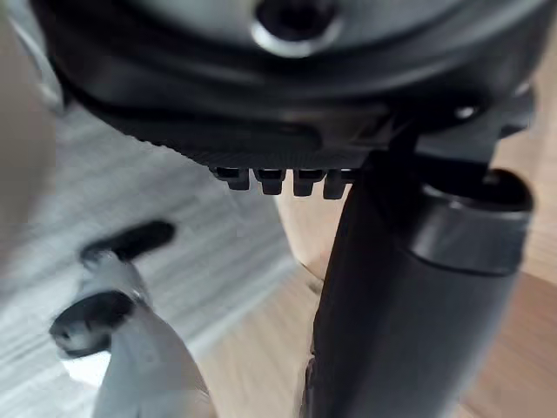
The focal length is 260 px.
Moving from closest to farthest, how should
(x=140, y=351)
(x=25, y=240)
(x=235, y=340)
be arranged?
(x=140, y=351) < (x=25, y=240) < (x=235, y=340)

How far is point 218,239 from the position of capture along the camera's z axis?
69.4 cm

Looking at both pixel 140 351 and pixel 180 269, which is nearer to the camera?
pixel 140 351

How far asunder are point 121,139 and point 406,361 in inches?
24.01

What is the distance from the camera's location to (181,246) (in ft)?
2.131

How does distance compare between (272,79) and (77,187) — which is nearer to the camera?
(272,79)

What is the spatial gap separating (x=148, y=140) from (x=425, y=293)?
67 mm

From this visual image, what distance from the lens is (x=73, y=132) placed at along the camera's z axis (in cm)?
47.2

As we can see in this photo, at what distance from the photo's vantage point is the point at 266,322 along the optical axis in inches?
27.96

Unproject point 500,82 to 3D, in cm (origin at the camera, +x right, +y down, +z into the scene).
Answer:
(3.3, -2.2, 4.0)

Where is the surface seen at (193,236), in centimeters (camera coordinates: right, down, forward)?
(-24.4, 3.3, 65.5)

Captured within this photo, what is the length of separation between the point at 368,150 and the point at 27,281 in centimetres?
72.5

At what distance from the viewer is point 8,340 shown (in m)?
0.532

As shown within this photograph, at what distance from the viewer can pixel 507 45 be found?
0.118 ft

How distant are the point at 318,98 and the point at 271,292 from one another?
769 mm

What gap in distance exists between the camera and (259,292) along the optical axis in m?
0.817

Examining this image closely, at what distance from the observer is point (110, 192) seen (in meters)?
0.532

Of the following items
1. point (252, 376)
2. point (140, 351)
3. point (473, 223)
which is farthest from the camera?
point (252, 376)

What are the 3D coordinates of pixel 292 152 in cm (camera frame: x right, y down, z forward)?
(0.1, -1.7, 6.1)

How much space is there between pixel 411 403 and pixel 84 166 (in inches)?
24.73

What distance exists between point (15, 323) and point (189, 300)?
13.81 inches

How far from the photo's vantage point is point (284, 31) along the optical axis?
0.127 feet
